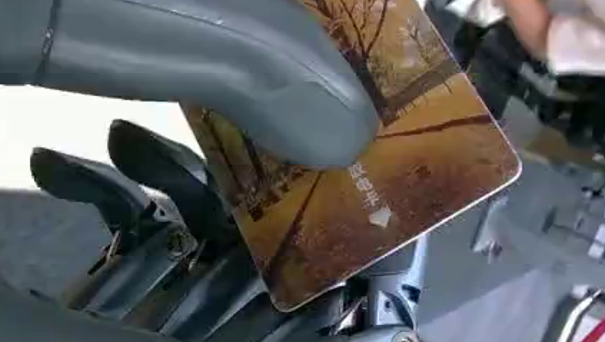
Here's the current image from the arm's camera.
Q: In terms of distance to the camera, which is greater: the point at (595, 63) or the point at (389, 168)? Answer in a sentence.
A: Depth comparison of the point at (595, 63) and the point at (389, 168): the farther is the point at (595, 63).
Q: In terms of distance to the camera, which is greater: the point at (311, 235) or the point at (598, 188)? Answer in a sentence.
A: Depth comparison of the point at (311, 235) and the point at (598, 188): the farther is the point at (598, 188).
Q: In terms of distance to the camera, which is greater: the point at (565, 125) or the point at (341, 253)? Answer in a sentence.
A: Depth comparison of the point at (565, 125) and the point at (341, 253): the farther is the point at (565, 125).
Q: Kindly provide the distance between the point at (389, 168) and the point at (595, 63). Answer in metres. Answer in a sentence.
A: The real-world distance between the point at (389, 168) and the point at (595, 63) is approximately 0.982m.
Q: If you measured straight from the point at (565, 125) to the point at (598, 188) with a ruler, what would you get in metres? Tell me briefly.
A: The point at (565, 125) and the point at (598, 188) are 0.270m apart.
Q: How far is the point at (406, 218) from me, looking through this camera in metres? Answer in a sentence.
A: The distance from the camera to the point at (406, 218) comes out to 0.112m.
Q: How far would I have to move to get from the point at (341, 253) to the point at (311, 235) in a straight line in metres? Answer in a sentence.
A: Going straight from the point at (341, 253) to the point at (311, 235) covers 0.007m.
